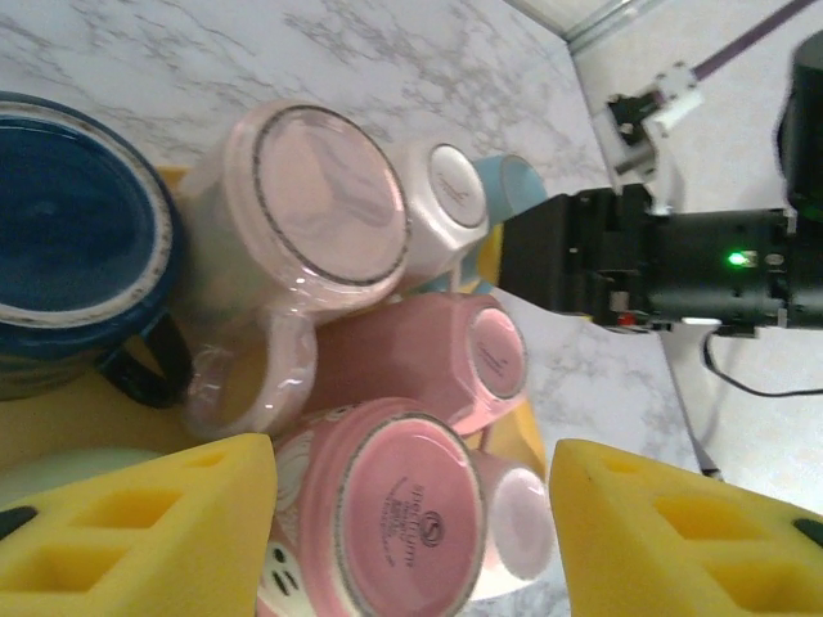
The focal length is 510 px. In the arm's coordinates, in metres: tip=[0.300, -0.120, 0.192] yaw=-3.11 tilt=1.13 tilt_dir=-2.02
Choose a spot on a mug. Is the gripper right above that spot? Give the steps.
Mug: at (378, 530)
Spot straight below the gripper: (122, 493)
Offset right in the image ≈ 0.049 m
Offset up in the image ≈ -0.012 m
Image right, in the arm's axes = (cos(yaw), sin(yaw)) = (cos(-3.11), sin(-3.11)) = (-1.000, -0.032)
Image up, in the arm's axes = (-sin(yaw), cos(yaw)) = (0.032, -1.000)
Move = offset right × image right + offset up × image up = 0.049 × (-1.000, -0.032) + (-0.012) × (0.032, -1.000) = (-0.049, 0.010) m
New position = tip + move = (0.300, -0.120) + (-0.049, 0.010) = (0.251, -0.110) m
Distance to move = √((-0.049)² + 0.010²) = 0.050 m
Lined up (within 0.02 m)? 0.050 ≥ 0.02, so no
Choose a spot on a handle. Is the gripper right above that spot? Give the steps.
Handle: at (135, 379)
Spot straight below the gripper: (122, 493)
Offset right in the image ≈ -0.011 m (measured in the arm's xy plane; from this camera angle, the point appears right of the landing spot)
Offset up in the image ≈ 0.045 m
Image right, in the arm's axes = (cos(yaw), sin(yaw)) = (cos(-3.11), sin(-3.11)) = (-1.000, -0.032)
Image up, in the arm's axes = (-sin(yaw), cos(yaw)) = (0.032, -1.000)
Move = offset right × image right + offset up × image up = -0.011 × (-1.000, -0.032) + 0.045 × (0.032, -1.000) = (0.012, -0.045) m
New position = tip + move = (0.300, -0.120) + (0.012, -0.045) = (0.312, -0.165) m
Distance to move = √(0.012² + (-0.045)²) = 0.047 m
Lined up (within 0.02 m)? 0.047 ≥ 0.02, so no
